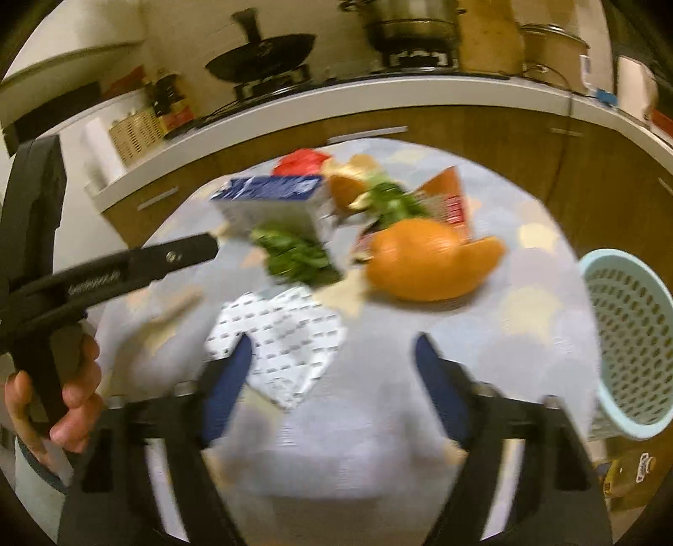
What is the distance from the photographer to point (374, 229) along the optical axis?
223mm

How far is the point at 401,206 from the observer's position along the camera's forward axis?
0.20 m

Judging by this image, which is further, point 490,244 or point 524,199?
point 524,199

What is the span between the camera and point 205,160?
1.415ft

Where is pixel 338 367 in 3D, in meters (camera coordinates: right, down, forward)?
(0.002, 0.061, 0.162)

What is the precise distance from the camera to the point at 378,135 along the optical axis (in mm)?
410

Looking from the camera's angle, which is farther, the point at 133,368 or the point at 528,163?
the point at 528,163

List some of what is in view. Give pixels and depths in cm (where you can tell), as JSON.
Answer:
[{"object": "orange peel", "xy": [421, 261], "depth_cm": 15.7}, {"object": "white paper", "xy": [282, 336], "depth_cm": 18.2}, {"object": "pale blue perforated basket", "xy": [631, 336]}]

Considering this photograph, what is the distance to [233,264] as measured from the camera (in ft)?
0.83

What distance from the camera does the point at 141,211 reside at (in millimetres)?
493

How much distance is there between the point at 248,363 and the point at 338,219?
0.18 metres

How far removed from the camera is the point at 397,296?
0.17m

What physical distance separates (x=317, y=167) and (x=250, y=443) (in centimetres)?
26.7

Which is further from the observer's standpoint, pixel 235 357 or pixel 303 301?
pixel 303 301

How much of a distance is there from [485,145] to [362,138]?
0.26m

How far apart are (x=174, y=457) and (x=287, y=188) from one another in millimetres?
212

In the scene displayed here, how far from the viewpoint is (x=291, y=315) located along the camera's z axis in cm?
19.2

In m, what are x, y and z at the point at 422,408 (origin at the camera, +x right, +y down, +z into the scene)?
(0.051, 0.079, 0.132)
